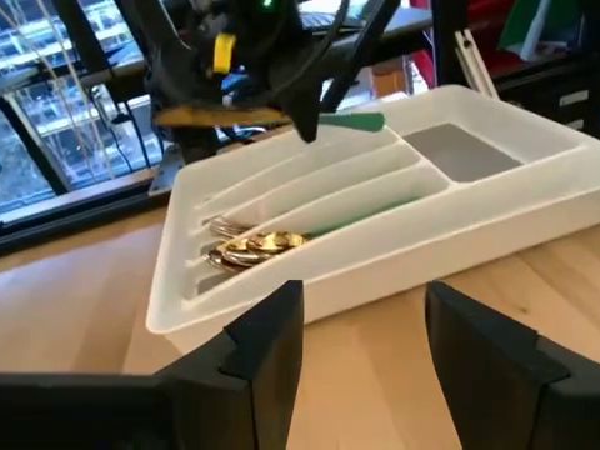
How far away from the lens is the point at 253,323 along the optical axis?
79mm

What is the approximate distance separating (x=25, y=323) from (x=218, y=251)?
0.225 metres

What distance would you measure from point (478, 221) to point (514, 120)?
165 mm

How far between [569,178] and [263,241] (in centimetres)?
27.1

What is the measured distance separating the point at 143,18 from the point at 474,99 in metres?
0.394

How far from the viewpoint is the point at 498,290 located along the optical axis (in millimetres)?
298

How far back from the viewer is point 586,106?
1.973 feet

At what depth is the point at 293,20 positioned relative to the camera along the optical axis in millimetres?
328

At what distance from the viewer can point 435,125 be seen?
0.560 meters

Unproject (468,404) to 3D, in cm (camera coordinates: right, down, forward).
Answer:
(3.3, 3.5, 7.7)

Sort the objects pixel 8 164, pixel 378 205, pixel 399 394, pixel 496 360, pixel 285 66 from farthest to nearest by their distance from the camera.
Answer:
pixel 8 164, pixel 378 205, pixel 285 66, pixel 399 394, pixel 496 360

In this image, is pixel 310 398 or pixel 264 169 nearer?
pixel 310 398

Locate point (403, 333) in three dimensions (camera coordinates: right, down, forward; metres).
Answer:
(0.075, 0.078, 0.288)

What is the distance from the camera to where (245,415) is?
0.188 feet

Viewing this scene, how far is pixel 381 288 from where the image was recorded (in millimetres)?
309

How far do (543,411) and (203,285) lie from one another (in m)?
0.349

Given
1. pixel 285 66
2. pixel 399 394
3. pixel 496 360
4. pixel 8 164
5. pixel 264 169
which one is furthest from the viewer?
pixel 8 164

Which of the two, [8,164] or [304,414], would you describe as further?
[8,164]

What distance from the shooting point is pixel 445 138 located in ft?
1.700

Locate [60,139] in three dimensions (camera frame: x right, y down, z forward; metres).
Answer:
(-1.586, -0.568, 2.739)

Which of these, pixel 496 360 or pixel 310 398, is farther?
pixel 310 398

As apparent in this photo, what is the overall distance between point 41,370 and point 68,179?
2.438 m

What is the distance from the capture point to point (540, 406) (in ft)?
0.181
